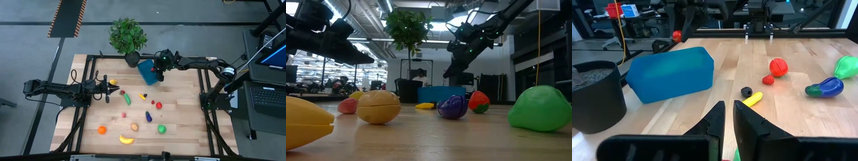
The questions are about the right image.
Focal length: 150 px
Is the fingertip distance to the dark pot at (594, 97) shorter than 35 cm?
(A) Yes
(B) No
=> (A) Yes
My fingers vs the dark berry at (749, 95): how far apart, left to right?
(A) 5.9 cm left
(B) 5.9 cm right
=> (B) 5.9 cm right
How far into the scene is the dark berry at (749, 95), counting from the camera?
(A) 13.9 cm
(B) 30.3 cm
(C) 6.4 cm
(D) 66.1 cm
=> (B) 30.3 cm
